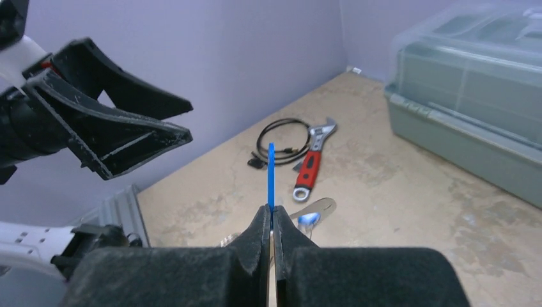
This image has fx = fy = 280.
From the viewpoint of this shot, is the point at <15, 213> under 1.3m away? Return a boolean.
true

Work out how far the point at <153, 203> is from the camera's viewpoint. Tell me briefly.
0.653m.

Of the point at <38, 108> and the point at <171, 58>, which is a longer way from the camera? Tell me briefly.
The farther one is the point at <171, 58>.

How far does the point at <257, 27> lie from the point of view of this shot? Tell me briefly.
About 0.703m from the camera.

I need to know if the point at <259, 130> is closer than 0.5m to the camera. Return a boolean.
false

